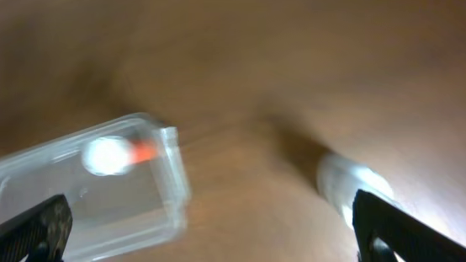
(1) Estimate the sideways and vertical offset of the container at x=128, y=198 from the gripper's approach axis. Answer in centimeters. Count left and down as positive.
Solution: (10.4, 20.2)
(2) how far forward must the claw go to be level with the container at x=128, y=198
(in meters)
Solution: 0.224
